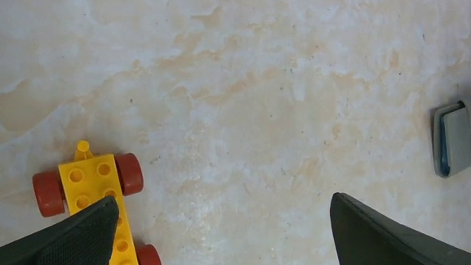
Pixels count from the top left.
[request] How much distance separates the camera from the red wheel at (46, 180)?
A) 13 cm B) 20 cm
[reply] B) 20 cm
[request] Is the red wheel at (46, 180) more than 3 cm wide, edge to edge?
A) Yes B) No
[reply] B) No
